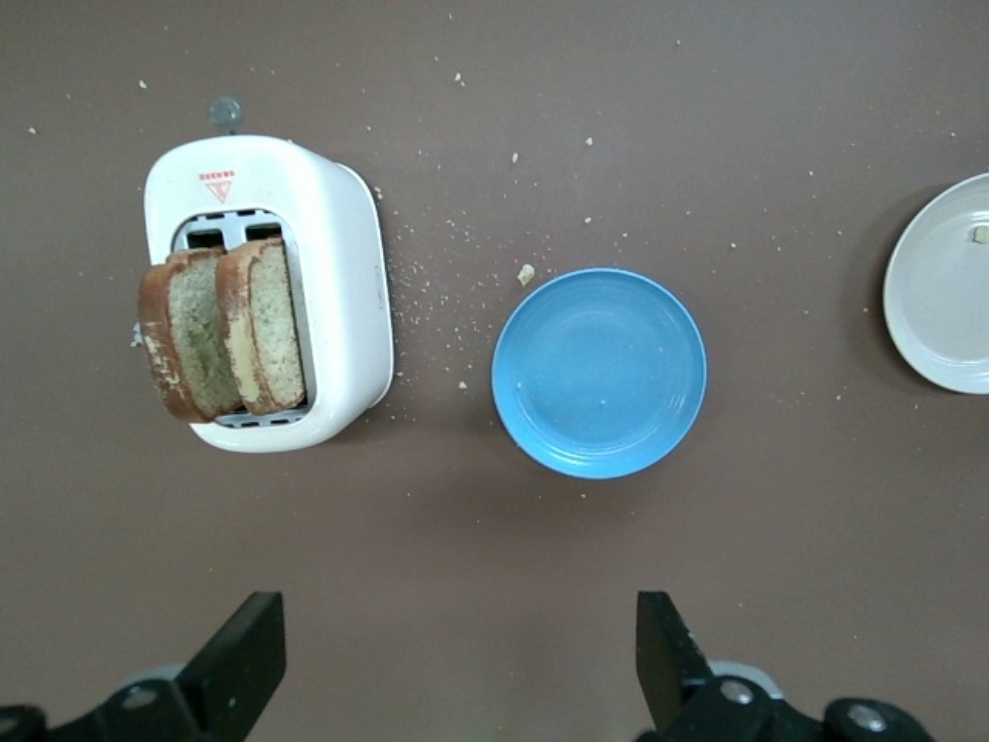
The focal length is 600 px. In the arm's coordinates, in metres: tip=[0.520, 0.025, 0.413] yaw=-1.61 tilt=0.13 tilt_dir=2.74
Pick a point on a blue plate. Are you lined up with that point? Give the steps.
Blue plate: pixel (598, 371)
Going straight down, the gripper lands at: (507, 355)
Error right in the picture ≈ 0.086 m
Error up in the picture ≈ -0.019 m
Picture right, in the arm's axes = (cos(yaw), sin(yaw)) = (cos(-1.61), sin(-1.61)) = (-0.039, -0.999)
Picture up, in the arm's axes = (-sin(yaw), cos(yaw)) = (0.999, -0.039)
Move = error right · picture right + error up · picture up = 0.086 · (-0.039, -0.999) + (-0.019) · (0.999, -0.039) = (-0.022, -0.085) m
New position = tip + move = (0.520, 0.025) + (-0.022, -0.085) = (0.498, -0.060) m
Length of the move = √((-0.022)² + (-0.085)²) = 0.088 m
Lined up (within 0.02 m)? 0.088 ≥ 0.02, so no
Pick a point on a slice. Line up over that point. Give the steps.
Slice: pixel (252, 271)
Going straight down, the gripper lands at: (507, 355)
Error right in the picture ≈ -0.141 m
Error up in the picture ≈ 0.088 m
Picture right, in the arm's axes = (cos(yaw), sin(yaw)) = (cos(-1.61), sin(-1.61)) = (-0.039, -0.999)
Picture up, in the arm's axes = (-sin(yaw), cos(yaw)) = (0.999, -0.039)
Move = error right · picture right + error up · picture up = -0.141 · (-0.039, -0.999) + 0.088 · (0.999, -0.039) = (0.093, 0.137) m
New position = tip + move = (0.520, 0.025) + (0.093, 0.137) = (0.613, 0.162) m
Length of the move = √(0.093² + 0.137²) = 0.166 m
Already lined up (within 0.02 m)? 0.166 ≥ 0.02, so no
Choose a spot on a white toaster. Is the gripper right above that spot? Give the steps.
White toaster: pixel (238, 189)
Going straight down, the gripper lands at: (507, 355)
Error right in the picture ≈ -0.172 m
Error up in the picture ≈ 0.140 m
Picture right, in the arm's axes = (cos(yaw), sin(yaw)) = (cos(-1.61), sin(-1.61)) = (-0.039, -0.999)
Picture up, in the arm's axes = (-sin(yaw), cos(yaw)) = (0.999, -0.039)
Move = error right · picture right + error up · picture up = -0.172 · (-0.039, -0.999) + 0.140 · (0.999, -0.039) = (0.147, 0.166) m
New position = tip + move = (0.520, 0.025) + (0.147, 0.166) = (0.667, 0.191) m
Length of the move = √(0.147² + 0.166²) = 0.222 m
Lined up (within 0.02 m)? 0.222 ≥ 0.02, so no
